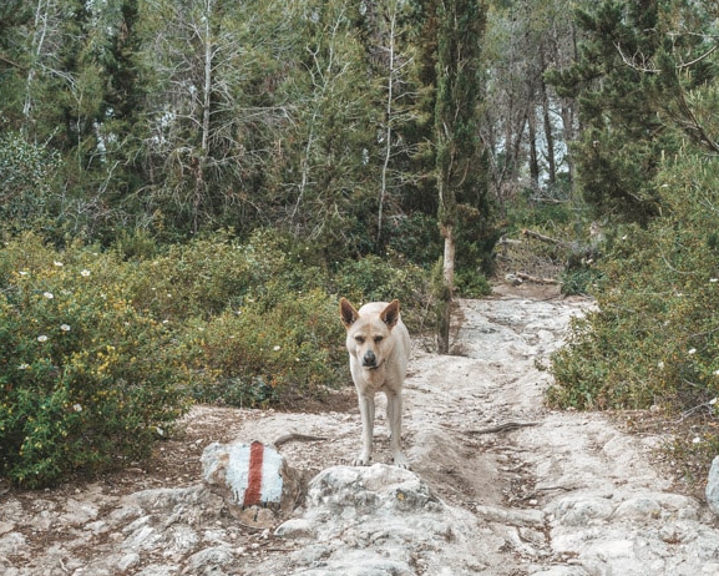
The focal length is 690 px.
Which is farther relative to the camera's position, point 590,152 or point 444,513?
point 590,152

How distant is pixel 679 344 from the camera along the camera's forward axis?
19.1ft

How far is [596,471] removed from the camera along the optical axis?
208 inches

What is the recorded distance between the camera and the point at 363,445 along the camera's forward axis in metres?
5.34

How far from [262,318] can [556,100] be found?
27618 millimetres

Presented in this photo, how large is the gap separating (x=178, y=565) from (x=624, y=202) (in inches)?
376

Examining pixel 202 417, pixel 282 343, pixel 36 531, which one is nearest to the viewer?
pixel 36 531

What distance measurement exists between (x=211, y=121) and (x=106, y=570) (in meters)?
14.8

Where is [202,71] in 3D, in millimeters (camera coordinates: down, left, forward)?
(-5304, 3852, 17049)

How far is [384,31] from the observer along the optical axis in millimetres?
18920

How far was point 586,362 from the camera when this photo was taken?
8.10 metres

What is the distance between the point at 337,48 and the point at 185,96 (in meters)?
4.18

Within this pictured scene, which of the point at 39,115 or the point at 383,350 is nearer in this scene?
the point at 383,350

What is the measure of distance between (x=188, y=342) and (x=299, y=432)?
6.13 ft

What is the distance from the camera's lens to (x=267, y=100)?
710 inches

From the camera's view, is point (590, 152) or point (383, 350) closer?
point (383, 350)

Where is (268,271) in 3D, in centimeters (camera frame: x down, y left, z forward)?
(-30, 162, 1232)

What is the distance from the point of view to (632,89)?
474 inches

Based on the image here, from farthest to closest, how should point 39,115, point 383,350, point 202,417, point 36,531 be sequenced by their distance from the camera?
point 39,115 > point 202,417 > point 383,350 > point 36,531

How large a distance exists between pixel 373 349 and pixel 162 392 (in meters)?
1.71

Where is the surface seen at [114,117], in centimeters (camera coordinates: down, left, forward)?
(-422, 609, 1723)

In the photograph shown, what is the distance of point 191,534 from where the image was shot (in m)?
4.15

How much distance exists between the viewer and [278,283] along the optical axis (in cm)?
1162
